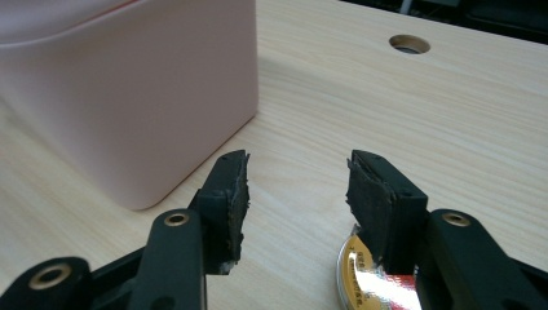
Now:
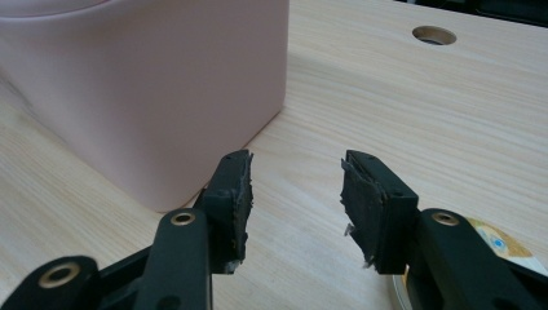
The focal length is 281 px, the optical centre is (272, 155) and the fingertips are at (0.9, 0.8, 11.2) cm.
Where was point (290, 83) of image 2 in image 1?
[263, 89]
